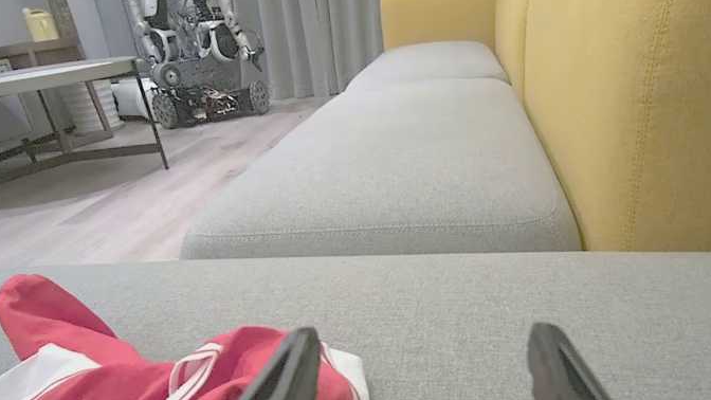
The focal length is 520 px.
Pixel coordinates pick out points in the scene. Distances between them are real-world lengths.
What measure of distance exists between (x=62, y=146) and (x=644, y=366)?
10.339 feet

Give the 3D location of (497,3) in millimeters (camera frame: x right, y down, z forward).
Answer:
(694, -937, 2664)

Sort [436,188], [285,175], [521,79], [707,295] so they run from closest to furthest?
1. [707,295]
2. [436,188]
3. [285,175]
4. [521,79]

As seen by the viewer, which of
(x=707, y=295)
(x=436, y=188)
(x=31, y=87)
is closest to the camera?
(x=707, y=295)

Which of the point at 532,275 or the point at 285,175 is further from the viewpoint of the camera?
the point at 285,175

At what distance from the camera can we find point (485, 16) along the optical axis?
9.039 feet

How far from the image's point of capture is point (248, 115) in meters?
3.537

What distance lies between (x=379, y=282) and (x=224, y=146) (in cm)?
245.8

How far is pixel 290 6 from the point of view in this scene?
3871 mm

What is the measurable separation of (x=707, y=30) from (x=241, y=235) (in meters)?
0.583

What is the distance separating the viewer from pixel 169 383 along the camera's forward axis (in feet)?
0.843

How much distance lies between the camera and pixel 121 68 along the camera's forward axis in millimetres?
2323

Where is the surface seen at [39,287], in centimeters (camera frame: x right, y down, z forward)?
(-20.8, 5.9, 36.1)

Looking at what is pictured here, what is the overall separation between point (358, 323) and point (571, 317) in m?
0.156

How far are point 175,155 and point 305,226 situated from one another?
2.220 m

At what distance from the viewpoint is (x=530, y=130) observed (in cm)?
103.7

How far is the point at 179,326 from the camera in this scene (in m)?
0.417

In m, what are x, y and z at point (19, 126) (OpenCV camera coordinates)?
(-1.643, -0.343, 2.841)

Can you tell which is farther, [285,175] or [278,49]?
[278,49]

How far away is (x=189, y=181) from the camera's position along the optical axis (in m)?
2.285

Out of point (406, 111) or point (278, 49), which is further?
point (278, 49)

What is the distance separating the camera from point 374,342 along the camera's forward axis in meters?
0.354

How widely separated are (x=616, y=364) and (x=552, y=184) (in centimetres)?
49.3
